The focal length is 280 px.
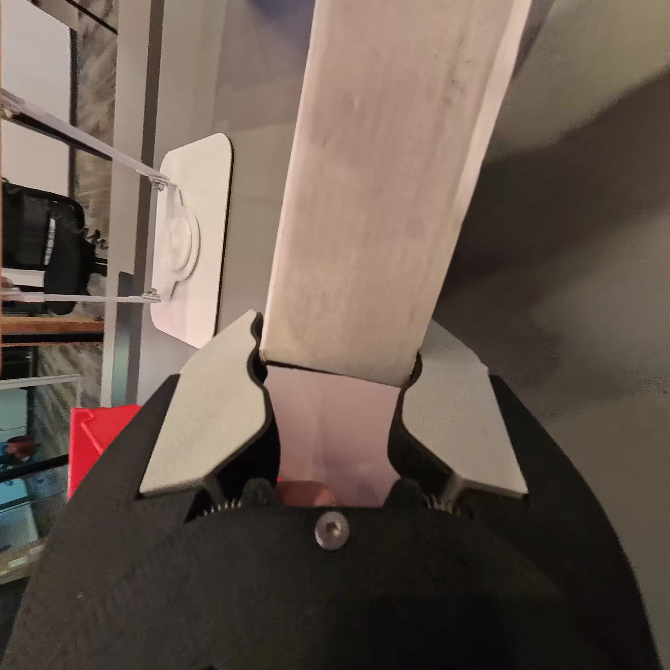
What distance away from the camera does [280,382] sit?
0.244 m

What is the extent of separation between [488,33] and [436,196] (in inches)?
1.45

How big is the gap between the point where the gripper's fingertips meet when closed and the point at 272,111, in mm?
216

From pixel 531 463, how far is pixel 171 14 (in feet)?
1.869

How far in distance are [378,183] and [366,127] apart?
0.014m

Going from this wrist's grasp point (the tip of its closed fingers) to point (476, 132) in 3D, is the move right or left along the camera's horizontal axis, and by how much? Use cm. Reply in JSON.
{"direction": "right", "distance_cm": 3.7}

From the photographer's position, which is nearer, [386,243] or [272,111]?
[386,243]

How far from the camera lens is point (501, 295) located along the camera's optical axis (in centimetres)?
14.3

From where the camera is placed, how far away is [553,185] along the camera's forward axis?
13.0 centimetres

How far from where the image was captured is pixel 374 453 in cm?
18.9

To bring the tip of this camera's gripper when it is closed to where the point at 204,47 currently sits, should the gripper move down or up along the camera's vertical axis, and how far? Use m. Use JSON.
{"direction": "up", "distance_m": 0.301}

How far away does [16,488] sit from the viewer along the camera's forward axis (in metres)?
4.576

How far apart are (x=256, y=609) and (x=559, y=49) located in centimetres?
22.0

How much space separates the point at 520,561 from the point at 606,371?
0.379 feet

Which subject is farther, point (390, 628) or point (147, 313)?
point (147, 313)

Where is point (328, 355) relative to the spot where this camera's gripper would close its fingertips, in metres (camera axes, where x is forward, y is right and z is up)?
(-0.050, -0.002, -0.017)

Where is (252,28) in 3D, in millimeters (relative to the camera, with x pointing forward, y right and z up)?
(255, -75, 279)

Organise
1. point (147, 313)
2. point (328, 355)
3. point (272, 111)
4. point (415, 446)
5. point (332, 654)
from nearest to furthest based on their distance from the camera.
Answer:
point (332, 654) < point (415, 446) < point (328, 355) < point (272, 111) < point (147, 313)

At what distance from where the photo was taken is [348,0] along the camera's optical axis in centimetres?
6.8

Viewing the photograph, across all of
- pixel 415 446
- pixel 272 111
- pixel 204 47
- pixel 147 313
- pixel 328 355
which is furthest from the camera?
pixel 147 313

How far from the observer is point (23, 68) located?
9.479 feet

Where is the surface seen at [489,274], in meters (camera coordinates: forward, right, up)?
(0.146, 0.080, 0.031)

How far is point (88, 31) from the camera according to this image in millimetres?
2938

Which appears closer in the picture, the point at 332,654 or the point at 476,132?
the point at 332,654

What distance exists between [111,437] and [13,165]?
4.681 metres

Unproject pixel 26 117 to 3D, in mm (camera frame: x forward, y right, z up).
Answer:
(1133, -1244, 876)

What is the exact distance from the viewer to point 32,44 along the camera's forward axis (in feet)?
9.540
